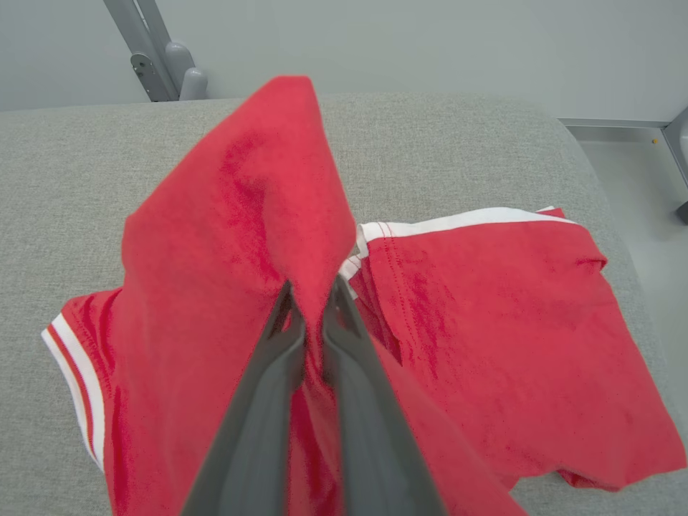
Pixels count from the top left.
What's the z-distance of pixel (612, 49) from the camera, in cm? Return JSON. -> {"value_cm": 59.3}
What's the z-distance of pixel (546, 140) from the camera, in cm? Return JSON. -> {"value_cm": 34.7}
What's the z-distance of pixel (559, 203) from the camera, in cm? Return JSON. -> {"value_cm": 30.4}
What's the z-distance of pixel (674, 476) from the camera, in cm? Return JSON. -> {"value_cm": 22.8}
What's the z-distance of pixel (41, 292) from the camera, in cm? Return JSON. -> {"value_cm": 22.9}
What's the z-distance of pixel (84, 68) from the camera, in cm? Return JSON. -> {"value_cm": 55.5}
